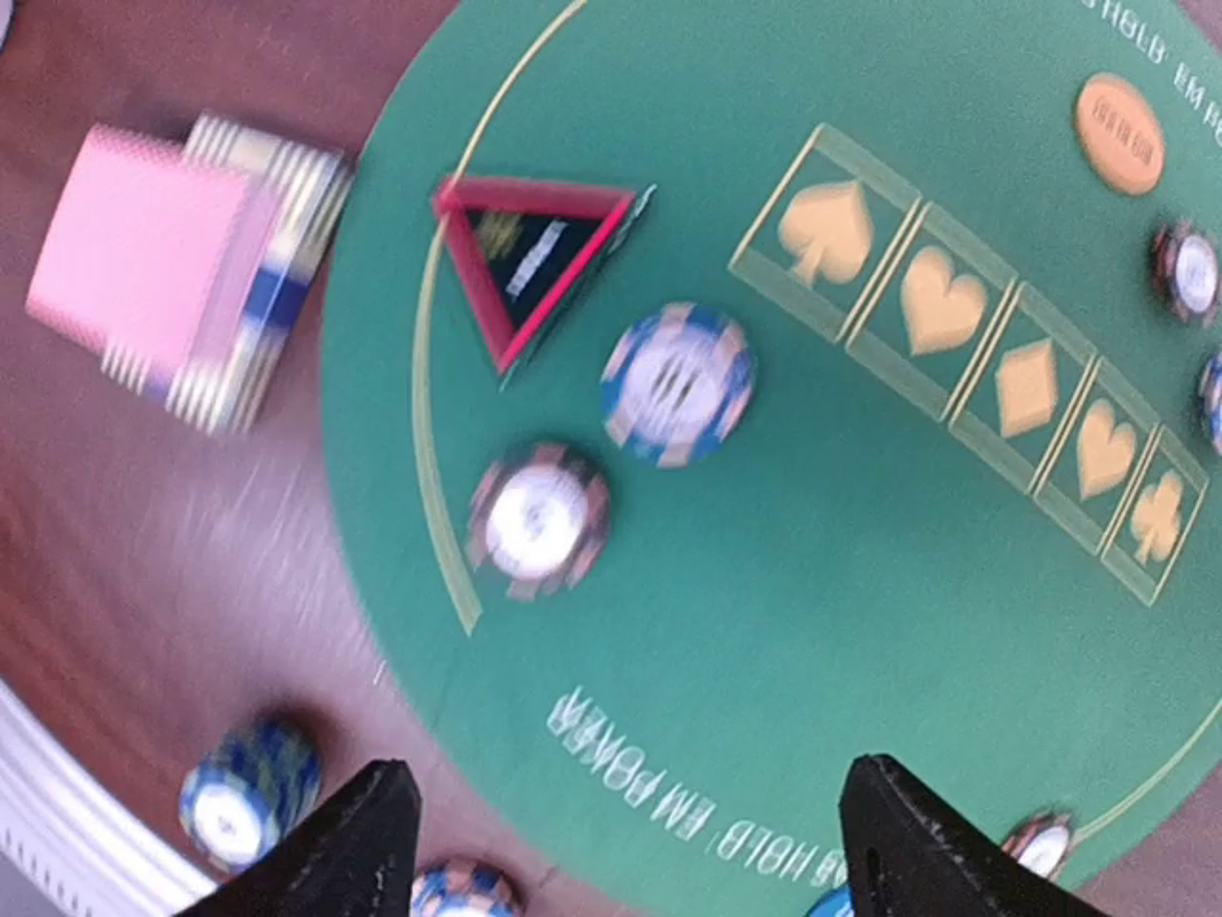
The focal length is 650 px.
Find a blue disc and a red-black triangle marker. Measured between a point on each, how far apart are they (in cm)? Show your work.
Blue disc: at (680, 367), depth: about 18.2 cm
Red-black triangle marker: at (524, 239), depth: about 18.3 cm
Difference in the image plane: about 6.0 cm
Depth difference = 18.3 - 18.2 = 0.1 cm
Distance = sqrt(difference in the image plane^2 + depth difference^2) = sqrt(6.0^2 + 0.1^2) = 6.0 cm
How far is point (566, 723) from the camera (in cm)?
20.2
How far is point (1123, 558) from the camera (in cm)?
20.1
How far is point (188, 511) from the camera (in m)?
0.200
